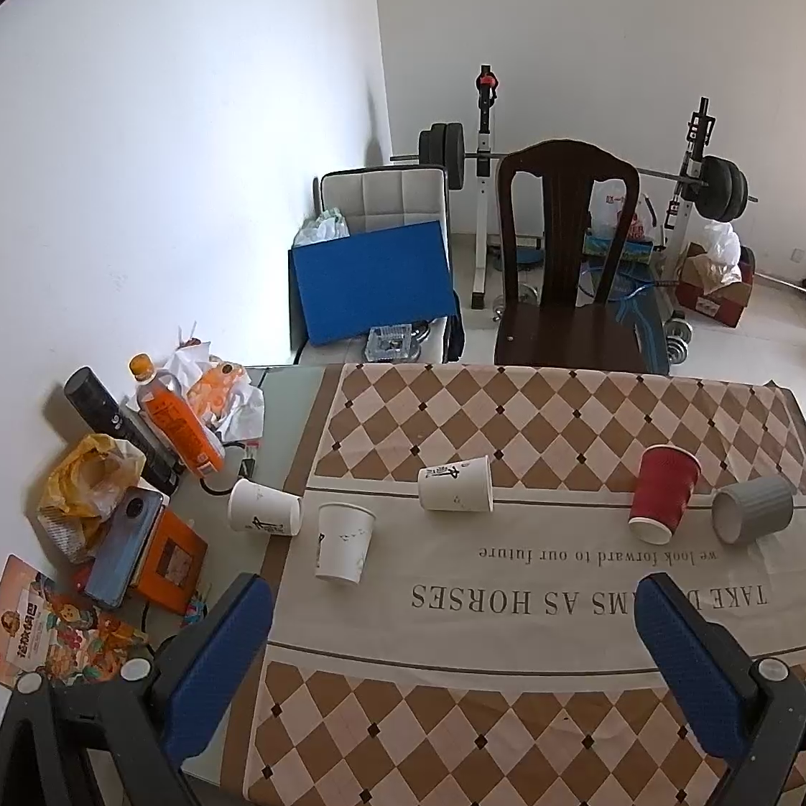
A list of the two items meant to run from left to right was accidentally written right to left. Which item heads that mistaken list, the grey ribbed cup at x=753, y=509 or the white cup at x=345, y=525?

the grey ribbed cup

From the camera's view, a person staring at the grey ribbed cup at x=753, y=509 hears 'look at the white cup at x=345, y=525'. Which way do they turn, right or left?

left

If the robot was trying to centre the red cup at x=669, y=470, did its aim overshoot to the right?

no

